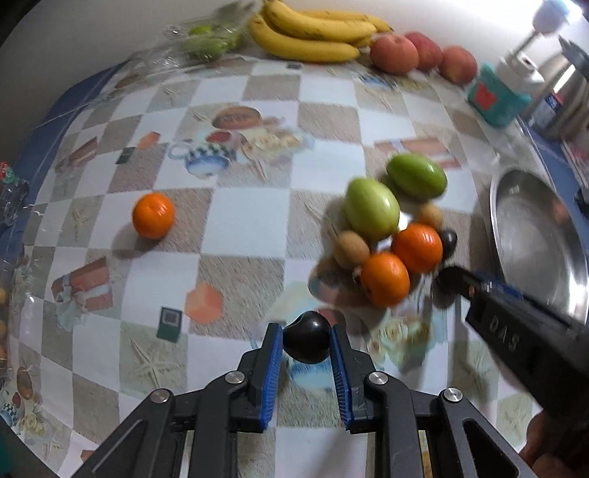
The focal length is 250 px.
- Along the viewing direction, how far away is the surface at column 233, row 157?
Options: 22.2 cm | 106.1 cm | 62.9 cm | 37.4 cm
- 22.2 cm
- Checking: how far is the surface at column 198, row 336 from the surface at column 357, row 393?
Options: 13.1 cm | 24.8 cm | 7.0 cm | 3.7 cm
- 13.1 cm
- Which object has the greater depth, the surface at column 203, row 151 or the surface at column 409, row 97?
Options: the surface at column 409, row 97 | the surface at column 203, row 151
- the surface at column 409, row 97
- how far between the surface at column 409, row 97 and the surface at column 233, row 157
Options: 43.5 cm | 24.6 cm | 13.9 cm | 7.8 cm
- 24.6 cm
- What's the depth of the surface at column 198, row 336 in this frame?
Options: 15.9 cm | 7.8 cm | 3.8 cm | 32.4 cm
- 15.9 cm
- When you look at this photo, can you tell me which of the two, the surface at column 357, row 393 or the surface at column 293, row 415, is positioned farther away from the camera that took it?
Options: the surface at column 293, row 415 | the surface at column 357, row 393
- the surface at column 293, row 415
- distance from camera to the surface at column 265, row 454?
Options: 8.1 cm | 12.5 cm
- 12.5 cm
